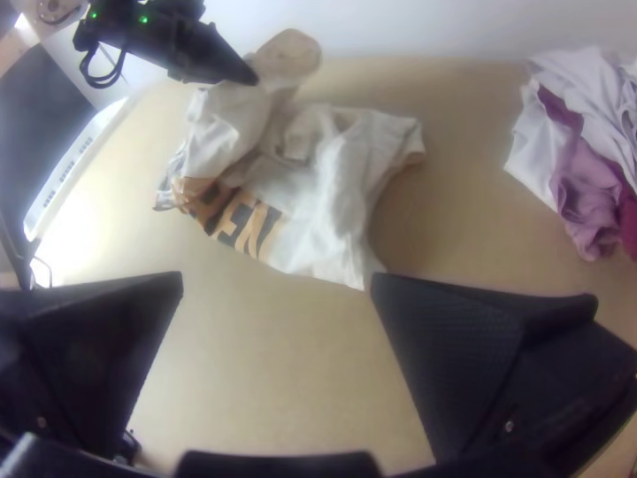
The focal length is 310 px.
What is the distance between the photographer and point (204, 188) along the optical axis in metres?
0.360

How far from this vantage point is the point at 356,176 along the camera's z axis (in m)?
0.322

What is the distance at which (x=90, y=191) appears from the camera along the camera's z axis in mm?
584

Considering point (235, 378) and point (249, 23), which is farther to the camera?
point (249, 23)

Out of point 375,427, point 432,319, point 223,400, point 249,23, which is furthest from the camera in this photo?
point 249,23

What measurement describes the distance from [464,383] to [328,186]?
0.272 m

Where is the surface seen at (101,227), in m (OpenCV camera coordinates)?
(-0.430, -0.012, 0.495)

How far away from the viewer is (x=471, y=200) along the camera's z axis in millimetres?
314

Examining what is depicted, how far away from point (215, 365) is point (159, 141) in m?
0.503

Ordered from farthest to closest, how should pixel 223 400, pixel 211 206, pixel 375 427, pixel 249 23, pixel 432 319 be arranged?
pixel 249 23, pixel 211 206, pixel 223 400, pixel 375 427, pixel 432 319

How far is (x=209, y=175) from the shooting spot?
34.0 centimetres

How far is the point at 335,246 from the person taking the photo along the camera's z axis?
30.0cm

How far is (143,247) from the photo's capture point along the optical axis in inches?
16.83

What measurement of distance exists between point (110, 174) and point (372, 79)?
2.011ft

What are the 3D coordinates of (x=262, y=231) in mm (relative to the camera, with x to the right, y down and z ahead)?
(-67, -9, 363)

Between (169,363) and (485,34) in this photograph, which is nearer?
(169,363)

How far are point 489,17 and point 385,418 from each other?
0.640 metres

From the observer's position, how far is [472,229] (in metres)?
0.299

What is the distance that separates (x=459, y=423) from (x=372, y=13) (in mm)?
654

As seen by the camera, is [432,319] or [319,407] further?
[319,407]

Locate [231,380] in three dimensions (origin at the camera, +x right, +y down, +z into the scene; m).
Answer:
(-0.088, 0.155, 0.295)

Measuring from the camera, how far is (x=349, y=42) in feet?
1.859

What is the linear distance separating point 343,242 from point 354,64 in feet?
1.278
